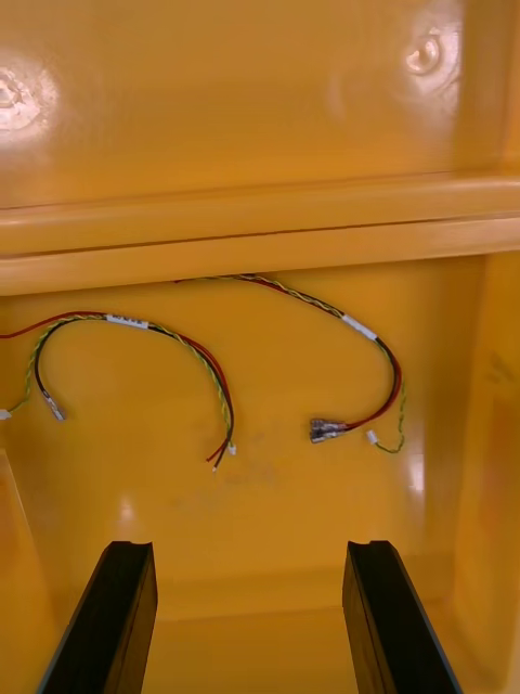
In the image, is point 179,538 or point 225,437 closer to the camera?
point 225,437

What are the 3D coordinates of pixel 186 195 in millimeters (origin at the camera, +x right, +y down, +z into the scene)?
(-34, -80, 226)

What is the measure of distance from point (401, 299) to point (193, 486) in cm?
17.8

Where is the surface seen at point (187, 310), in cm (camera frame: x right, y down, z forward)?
(-3.6, -2.1, 24.7)

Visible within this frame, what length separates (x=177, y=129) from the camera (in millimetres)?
216

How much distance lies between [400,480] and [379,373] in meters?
0.083

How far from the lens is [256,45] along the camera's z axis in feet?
0.673

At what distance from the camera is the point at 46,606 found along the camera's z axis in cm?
30.9

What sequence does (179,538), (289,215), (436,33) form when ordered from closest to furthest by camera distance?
(289,215) → (436,33) → (179,538)

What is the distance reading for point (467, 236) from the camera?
0.176 m

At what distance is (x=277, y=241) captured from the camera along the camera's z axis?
174 mm

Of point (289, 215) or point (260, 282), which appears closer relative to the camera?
point (289, 215)

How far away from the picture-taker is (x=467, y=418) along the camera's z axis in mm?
277

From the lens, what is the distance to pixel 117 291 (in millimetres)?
241

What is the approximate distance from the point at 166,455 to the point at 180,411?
1.33 inches

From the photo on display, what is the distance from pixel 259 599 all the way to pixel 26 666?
161 millimetres

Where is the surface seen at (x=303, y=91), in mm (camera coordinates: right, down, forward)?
(27, -128, 213)

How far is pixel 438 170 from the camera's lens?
0.228m

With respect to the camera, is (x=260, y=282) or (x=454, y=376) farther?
(x=454, y=376)

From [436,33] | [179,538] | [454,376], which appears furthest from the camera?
[179,538]

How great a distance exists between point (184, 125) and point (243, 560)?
0.928 feet

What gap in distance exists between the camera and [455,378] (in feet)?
0.879

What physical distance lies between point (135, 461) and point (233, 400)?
7.7cm
